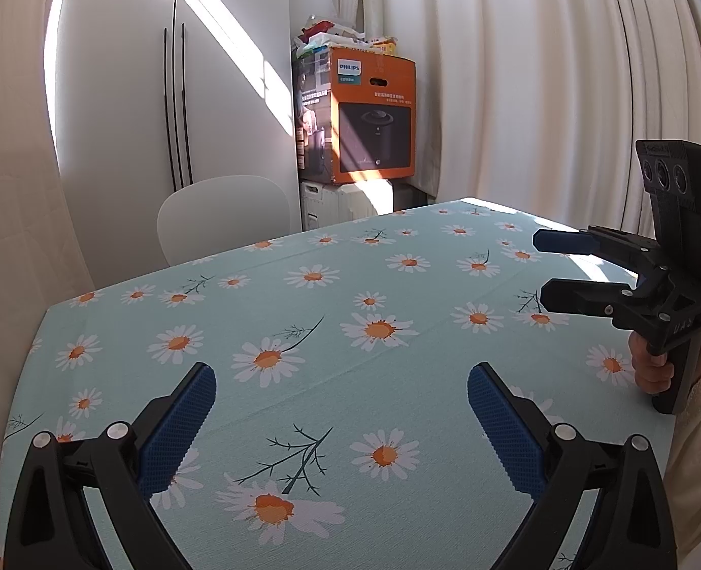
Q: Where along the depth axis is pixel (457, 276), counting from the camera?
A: 388 mm
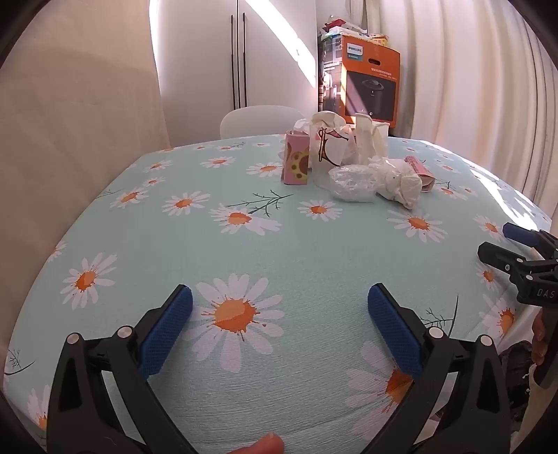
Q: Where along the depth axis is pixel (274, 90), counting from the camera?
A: 1089 mm
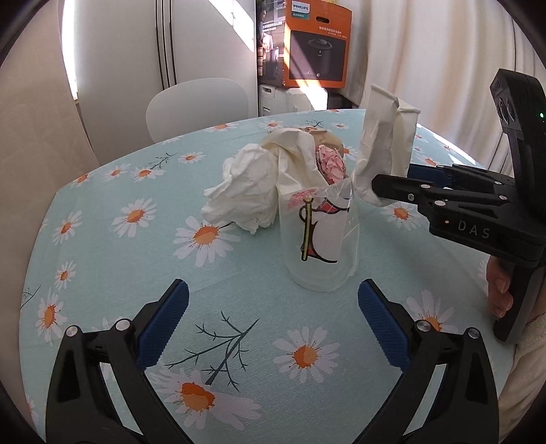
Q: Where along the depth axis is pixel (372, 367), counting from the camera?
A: 103 mm
